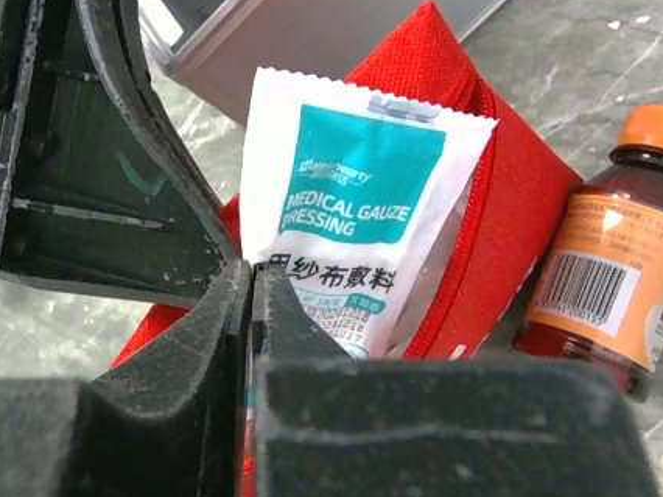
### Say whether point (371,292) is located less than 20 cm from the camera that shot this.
Yes.

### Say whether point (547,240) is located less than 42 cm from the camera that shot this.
Yes.

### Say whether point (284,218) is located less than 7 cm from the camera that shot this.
No.

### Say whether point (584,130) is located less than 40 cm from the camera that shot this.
Yes.

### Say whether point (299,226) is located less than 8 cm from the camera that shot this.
No.

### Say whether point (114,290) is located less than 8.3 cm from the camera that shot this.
No.

